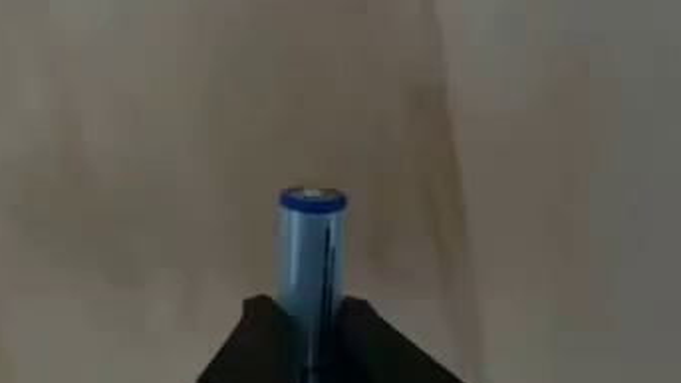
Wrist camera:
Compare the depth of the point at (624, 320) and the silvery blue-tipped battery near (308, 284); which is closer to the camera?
The silvery blue-tipped battery near (308, 284) is closer.
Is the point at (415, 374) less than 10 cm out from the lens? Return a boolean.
true
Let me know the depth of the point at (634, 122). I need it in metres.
The point at (634, 122) sits about 0.127 m away.
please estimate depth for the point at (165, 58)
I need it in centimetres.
It's about 11.0 cm away.
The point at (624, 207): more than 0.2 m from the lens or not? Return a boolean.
false
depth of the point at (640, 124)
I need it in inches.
It's about 5.0 in away.
